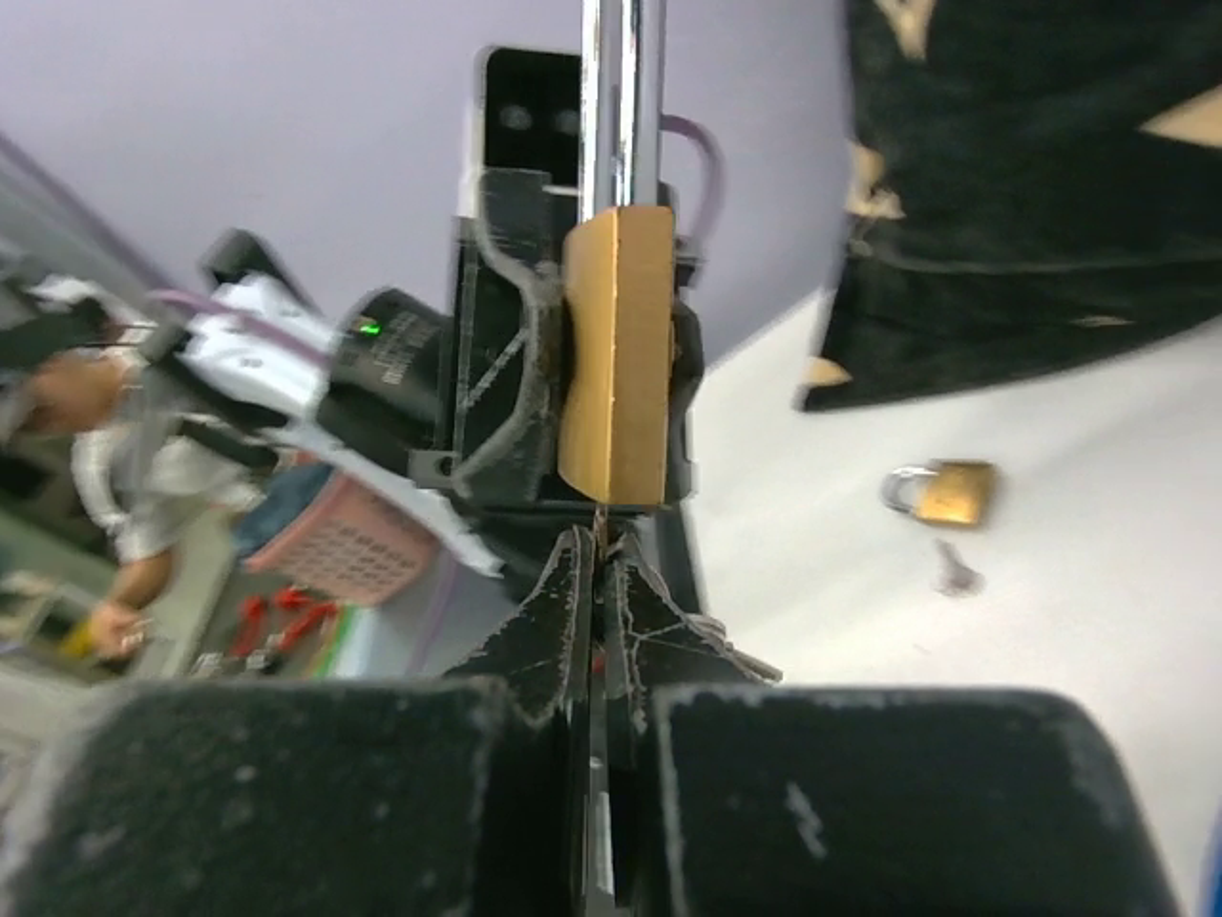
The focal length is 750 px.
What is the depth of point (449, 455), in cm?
20.6
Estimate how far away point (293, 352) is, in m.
0.396
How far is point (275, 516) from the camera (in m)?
0.978
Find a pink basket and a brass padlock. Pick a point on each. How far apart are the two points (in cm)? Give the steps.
Pink basket: at (354, 549), depth ~ 93.2 cm
Brass padlock: at (940, 491), depth ~ 50.3 cm
Offset in the image plane ~ 55.2 cm
Depth offset = 93.2 - 50.3 = 42.9 cm
Distance = sqrt(offset in the image plane**2 + depth offset**2) = sqrt(55.2**2 + 42.9**2) = 69.9 cm
